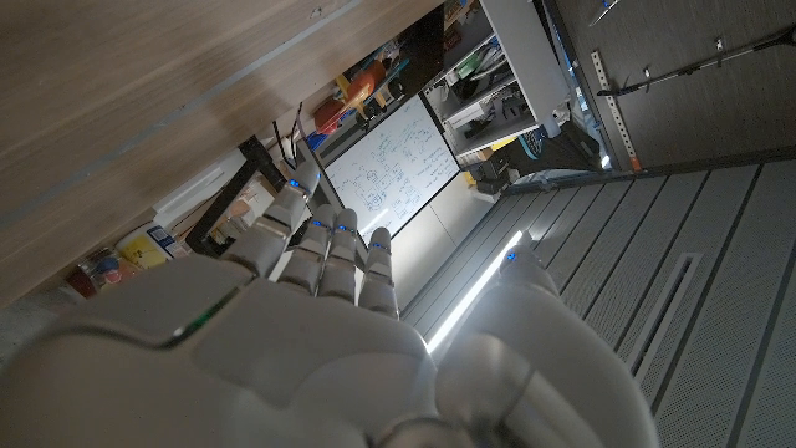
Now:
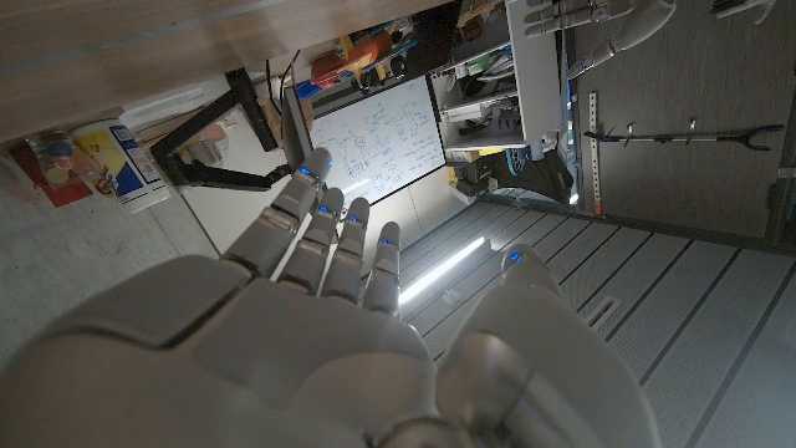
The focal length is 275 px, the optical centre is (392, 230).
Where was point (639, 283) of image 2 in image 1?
[716, 228]
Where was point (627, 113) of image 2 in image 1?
[639, 59]
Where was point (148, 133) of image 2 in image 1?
[182, 227]
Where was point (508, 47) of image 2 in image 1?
[493, 39]
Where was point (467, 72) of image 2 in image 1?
[458, 77]
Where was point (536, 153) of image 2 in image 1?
[552, 130]
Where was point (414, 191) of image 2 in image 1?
[436, 206]
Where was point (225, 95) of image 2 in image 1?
[243, 167]
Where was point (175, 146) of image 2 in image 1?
[207, 229]
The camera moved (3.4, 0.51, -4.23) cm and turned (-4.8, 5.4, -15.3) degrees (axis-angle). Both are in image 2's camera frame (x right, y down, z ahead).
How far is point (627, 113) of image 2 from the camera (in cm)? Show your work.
Same point in image 1: (639, 59)
Lens distortion: small, but non-square pixels can throw off triangulation
Depth ≈ 182.9 cm
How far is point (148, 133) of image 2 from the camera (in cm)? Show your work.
Same point in image 1: (182, 227)
Lens distortion: small
Corrected for the turn = (182, 227) rotated by (4.8, -5.4, 15.3) degrees = (147, 138)
Disparity in y = 138 - 133 = 5 px, too small to triangulate
Depth ≈ 85.1 cm
